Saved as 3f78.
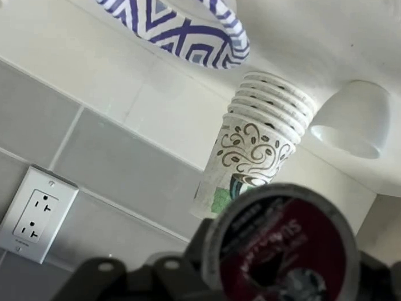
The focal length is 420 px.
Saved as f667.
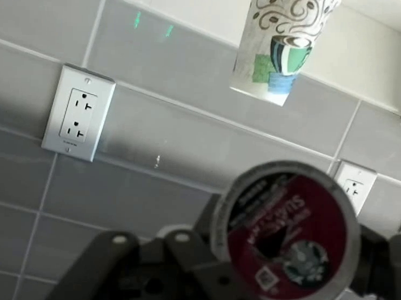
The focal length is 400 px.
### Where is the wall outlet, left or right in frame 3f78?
left

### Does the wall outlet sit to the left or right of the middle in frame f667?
left

